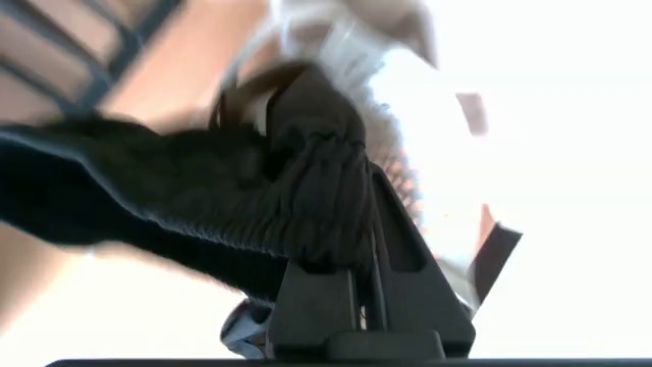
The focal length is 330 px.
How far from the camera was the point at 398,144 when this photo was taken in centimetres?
62.5

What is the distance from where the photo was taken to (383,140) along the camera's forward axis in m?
0.653

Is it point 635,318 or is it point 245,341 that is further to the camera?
point 635,318

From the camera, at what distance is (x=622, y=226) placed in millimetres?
589

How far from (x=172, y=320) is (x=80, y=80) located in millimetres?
484

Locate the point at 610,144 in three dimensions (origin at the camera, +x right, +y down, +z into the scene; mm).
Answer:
(382, -50, 436)

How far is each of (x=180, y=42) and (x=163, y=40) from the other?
30 mm

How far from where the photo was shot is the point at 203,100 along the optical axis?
0.654 metres

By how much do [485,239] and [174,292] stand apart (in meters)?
0.833

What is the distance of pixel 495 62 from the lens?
0.402 m

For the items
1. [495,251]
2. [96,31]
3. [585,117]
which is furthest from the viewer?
[495,251]

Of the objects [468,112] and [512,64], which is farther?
[468,112]

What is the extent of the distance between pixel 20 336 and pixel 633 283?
116.2cm

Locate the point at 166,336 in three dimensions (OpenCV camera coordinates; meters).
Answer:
(-0.319, 0.316, 0.674)

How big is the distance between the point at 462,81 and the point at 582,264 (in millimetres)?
586

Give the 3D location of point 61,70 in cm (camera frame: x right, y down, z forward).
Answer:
(-44.4, -18.9, 56.2)

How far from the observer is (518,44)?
363 mm

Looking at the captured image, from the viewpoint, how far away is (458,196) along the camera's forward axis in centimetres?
53.3

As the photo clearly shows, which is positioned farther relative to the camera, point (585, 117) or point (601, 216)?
point (601, 216)

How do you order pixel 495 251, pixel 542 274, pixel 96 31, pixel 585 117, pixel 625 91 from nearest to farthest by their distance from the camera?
1. pixel 625 91
2. pixel 585 117
3. pixel 96 31
4. pixel 542 274
5. pixel 495 251

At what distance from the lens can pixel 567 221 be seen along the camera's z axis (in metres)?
0.699

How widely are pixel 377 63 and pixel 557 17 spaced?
210 mm

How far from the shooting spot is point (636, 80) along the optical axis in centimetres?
33.6
